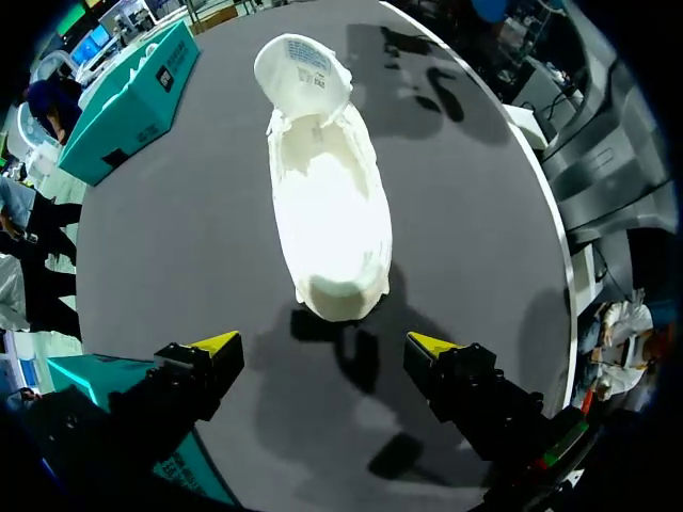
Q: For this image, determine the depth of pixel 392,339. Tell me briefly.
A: Along the camera's viewing axis, pixel 392,339 is 220mm out.
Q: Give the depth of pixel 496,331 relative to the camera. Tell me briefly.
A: Pixel 496,331 lies at roughly 212mm from the camera.
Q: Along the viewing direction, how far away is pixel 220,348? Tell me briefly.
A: The depth at pixel 220,348 is 84mm.
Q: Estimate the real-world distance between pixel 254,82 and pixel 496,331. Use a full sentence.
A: The segment joining pixel 254,82 and pixel 496,331 has a length of 536mm.
